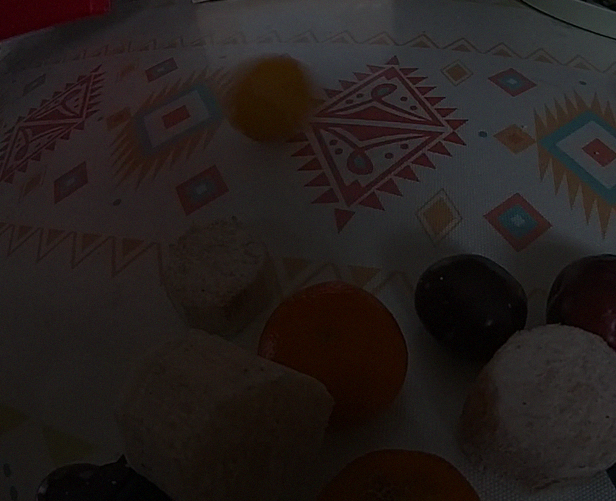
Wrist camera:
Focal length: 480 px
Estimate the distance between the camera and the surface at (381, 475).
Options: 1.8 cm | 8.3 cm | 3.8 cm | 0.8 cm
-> 8.3 cm
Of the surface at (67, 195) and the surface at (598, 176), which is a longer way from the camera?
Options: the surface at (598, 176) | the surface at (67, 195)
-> the surface at (67, 195)
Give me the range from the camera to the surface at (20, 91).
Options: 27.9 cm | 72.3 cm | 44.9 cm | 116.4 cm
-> 27.9 cm
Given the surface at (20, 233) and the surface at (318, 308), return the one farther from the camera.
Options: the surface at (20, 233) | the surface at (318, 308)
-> the surface at (20, 233)
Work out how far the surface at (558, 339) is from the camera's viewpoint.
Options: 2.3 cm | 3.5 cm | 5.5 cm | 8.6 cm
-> 8.6 cm
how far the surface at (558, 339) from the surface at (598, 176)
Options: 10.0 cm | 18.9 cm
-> 10.0 cm
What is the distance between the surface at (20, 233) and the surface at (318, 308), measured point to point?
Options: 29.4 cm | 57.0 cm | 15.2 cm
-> 15.2 cm
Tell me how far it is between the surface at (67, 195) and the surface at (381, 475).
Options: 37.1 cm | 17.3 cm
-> 17.3 cm
